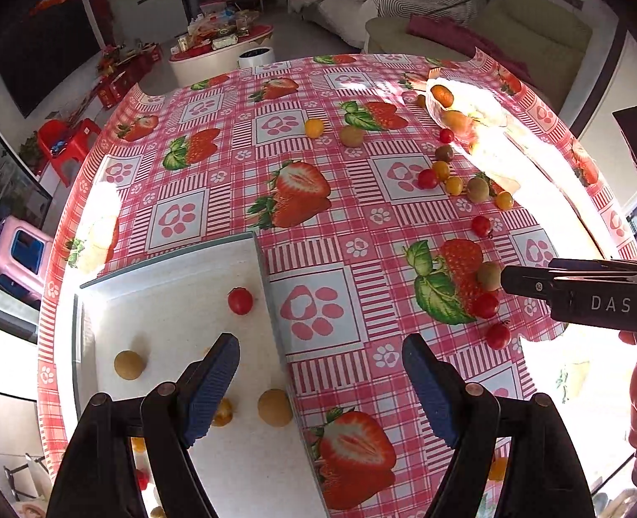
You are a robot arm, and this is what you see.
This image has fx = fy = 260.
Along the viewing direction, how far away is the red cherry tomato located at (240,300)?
0.186 m
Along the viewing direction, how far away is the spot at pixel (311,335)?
0.189 m
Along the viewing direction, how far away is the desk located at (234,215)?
0.243 m
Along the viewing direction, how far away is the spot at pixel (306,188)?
0.252 m
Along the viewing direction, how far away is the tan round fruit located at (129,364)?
0.157 m
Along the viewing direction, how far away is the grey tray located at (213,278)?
0.210 m
